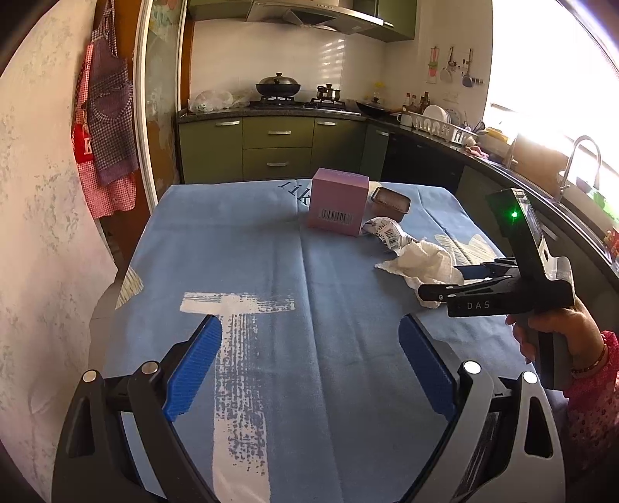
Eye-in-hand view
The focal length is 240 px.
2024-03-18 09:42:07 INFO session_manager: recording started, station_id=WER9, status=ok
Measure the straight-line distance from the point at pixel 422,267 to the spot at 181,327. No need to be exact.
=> 27 centimetres
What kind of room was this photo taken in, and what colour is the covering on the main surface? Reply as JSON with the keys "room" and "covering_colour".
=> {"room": "kitchen", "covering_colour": "blue"}
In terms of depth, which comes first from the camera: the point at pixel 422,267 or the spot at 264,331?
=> the spot at 264,331
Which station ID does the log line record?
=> The station ID is WER9.
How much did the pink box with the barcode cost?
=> Can't tell from the photo
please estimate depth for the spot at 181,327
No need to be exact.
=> 20 centimetres
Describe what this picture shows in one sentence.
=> In a kitchen with green cabinets, a hand holds a black gripper device over a blue-covered table with a pink box and a crumpled white item on it, while another pair of blue-padded jaws reaches in from the bottom edge.
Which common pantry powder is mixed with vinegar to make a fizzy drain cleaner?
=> Baking soda
